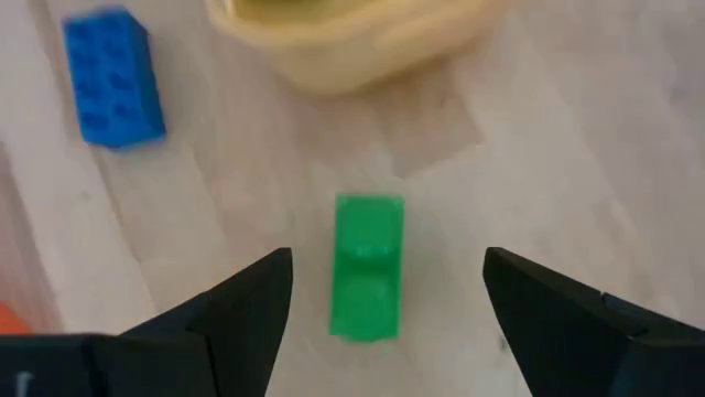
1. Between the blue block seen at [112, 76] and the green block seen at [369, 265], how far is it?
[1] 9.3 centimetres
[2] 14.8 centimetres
[2] 14.8 centimetres
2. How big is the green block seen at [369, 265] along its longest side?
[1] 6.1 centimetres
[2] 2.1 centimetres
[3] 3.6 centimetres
[1] 6.1 centimetres
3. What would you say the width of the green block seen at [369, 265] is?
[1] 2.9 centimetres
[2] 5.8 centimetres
[1] 2.9 centimetres
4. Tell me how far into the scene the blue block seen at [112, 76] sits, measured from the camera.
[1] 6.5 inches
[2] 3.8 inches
[1] 6.5 inches
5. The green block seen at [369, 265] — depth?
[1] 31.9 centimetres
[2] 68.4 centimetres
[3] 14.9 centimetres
[3] 14.9 centimetres
